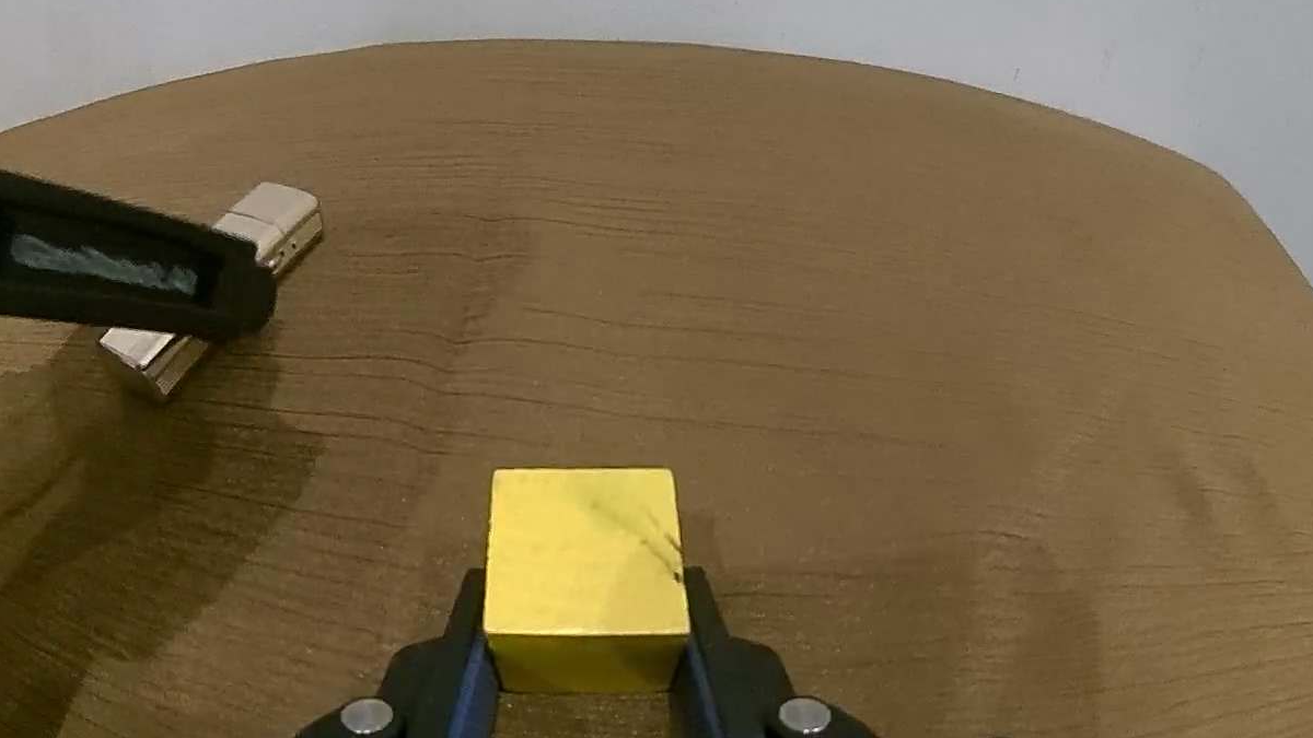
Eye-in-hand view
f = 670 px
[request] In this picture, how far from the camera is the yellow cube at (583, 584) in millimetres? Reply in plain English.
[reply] About 102 mm.
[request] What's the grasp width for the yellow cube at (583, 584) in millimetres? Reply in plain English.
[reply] Something like 31 mm.
